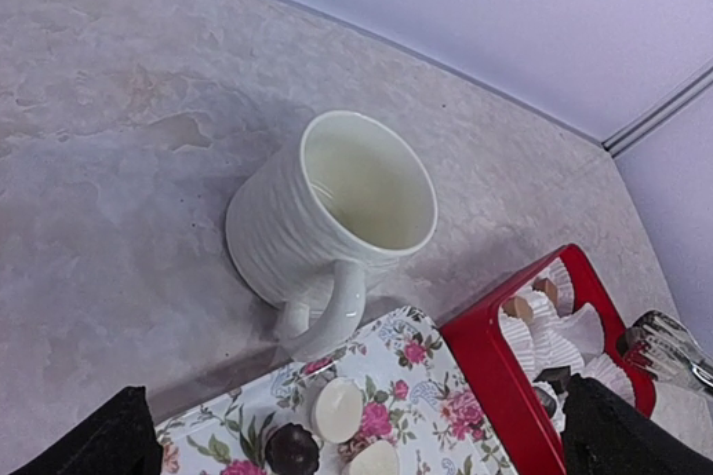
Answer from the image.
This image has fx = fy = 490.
Prompt: Which side of the floral tray @ 421,405 is the white mug @ 313,212 on in the image, left or right?
Response: left

Prompt: In the photo, is the white mug @ 313,212 right or left of the red box @ 499,384?
Response: left

Prompt: Would the gripper, opening to 20 cm, be wide enough for the white mug @ 313,212? Write 1 for yes and 0 for no.
Response: 1

Prompt: Judging by the image, which way, down or up, should the white mug @ 313,212 go to reach the floral tray @ 421,405?
Response: down

